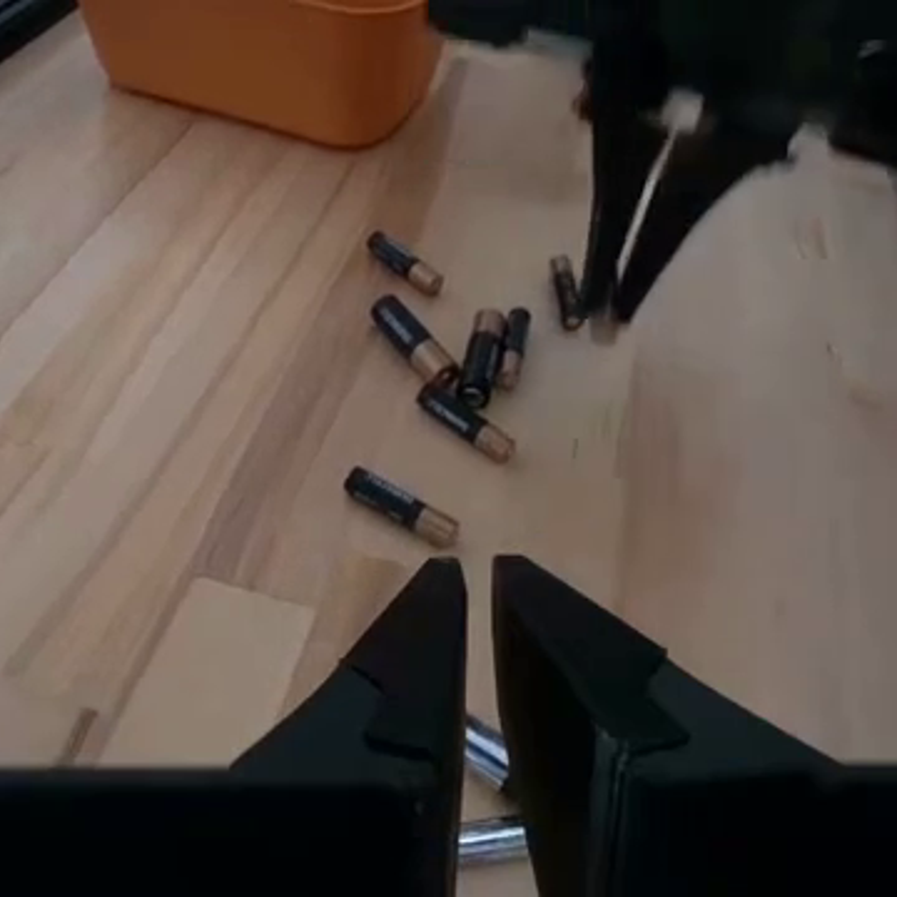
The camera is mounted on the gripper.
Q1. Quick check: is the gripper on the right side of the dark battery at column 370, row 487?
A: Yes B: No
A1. A

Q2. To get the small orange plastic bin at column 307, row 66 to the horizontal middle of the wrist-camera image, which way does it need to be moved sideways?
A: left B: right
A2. B

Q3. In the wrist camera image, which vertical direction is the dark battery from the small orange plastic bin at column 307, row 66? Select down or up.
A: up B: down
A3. B

